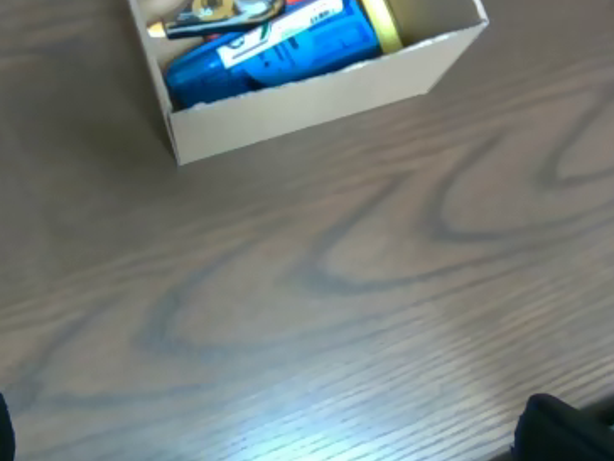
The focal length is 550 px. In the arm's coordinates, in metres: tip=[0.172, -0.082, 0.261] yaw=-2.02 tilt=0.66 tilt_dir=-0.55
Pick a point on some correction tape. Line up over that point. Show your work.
Correction tape: pixel (233, 2)
Spot straight below the gripper: (224, 361)
Offset right in the image ≈ 0.001 m
Offset up in the image ≈ 0.237 m
Image right, in the arm's axes = (cos(yaw), sin(yaw)) = (cos(-2.02), sin(-2.02)) = (-0.434, -0.901)
Image up, in the arm's axes = (-sin(yaw), cos(yaw)) = (0.901, -0.434)
Move = offset right × image right + offset up × image up = 0.001 × (-0.434, -0.901) + 0.237 × (0.901, -0.434) = (0.213, -0.104) m
Target = tip + move = (0.172, -0.082) + (0.213, -0.104) = (0.385, -0.186) m
Distance to move = √(0.213² + (-0.104)²) = 0.237 m
Already lined up (within 0.02 m)? 0.237 ≥ 0.02, so no
